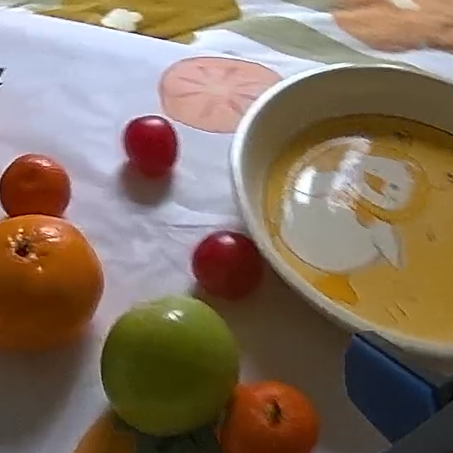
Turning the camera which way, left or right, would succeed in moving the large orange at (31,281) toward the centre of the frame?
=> left
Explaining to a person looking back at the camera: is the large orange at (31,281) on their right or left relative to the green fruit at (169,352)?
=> right
